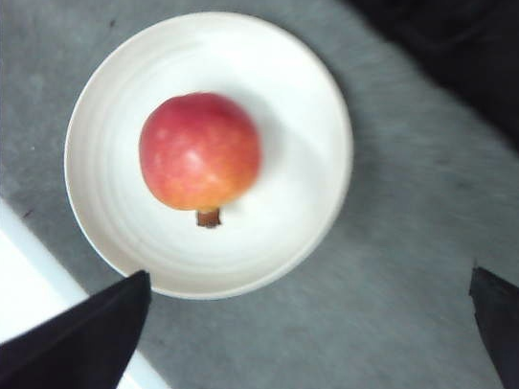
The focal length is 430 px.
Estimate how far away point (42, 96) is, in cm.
34.2
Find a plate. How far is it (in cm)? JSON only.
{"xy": [236, 56], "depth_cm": 32.9}
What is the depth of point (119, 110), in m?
0.324
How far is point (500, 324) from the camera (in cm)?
9.9
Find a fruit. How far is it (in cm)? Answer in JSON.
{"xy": [199, 143], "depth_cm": 25.8}
